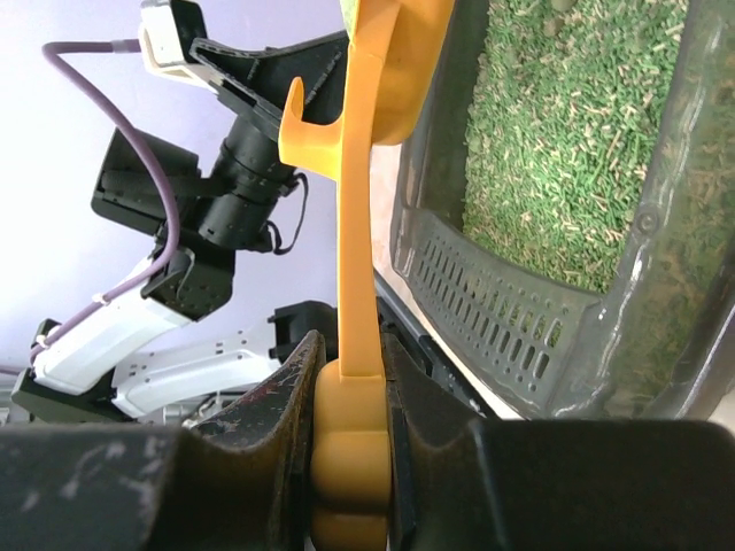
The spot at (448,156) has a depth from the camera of 354 millimeters.
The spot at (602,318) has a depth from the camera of 154 millimeters.
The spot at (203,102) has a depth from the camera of 690 millimeters.
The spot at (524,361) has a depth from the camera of 212 millimeters.
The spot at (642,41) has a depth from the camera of 202 millimeters.
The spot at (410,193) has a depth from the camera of 340 millimeters.
